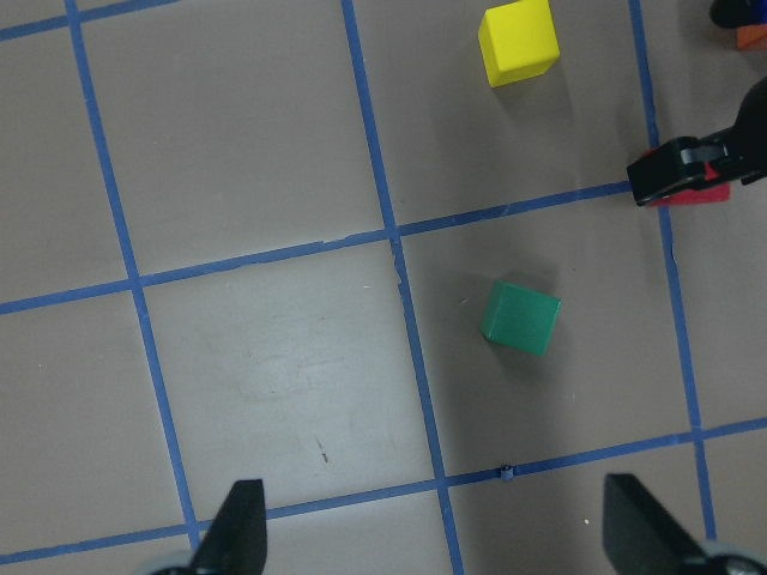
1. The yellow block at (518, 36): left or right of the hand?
Pretty sure it's right.
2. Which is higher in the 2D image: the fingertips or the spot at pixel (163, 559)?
In the 2D image, the fingertips appear higher than the spot at pixel (163, 559).
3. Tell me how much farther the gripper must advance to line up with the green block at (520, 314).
29.4 centimetres or so.
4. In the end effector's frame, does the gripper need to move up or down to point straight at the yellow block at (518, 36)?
It's up.
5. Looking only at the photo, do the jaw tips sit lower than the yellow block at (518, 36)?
Yes.
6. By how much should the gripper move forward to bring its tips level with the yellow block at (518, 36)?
About 30.1 centimetres, forward only.
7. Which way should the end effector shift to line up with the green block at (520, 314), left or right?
Right.
